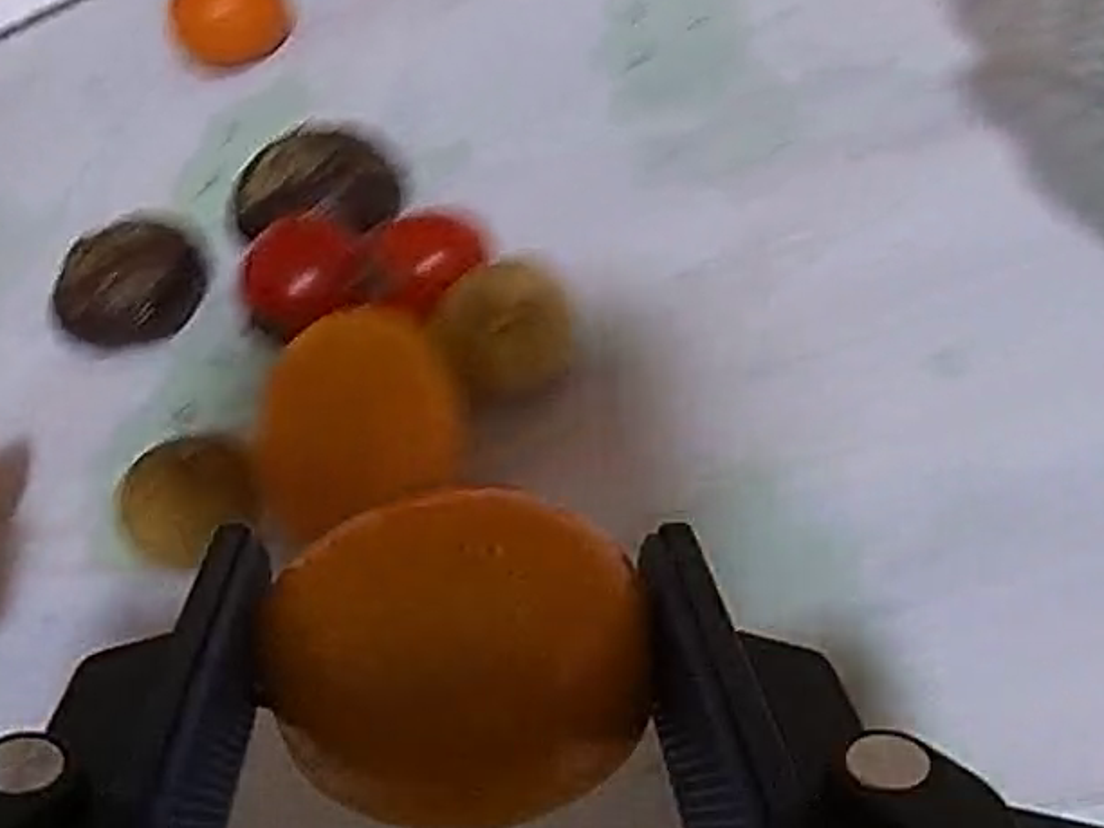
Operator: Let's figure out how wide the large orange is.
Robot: ~3.9 cm.
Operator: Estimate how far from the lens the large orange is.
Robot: ~10.2 cm.
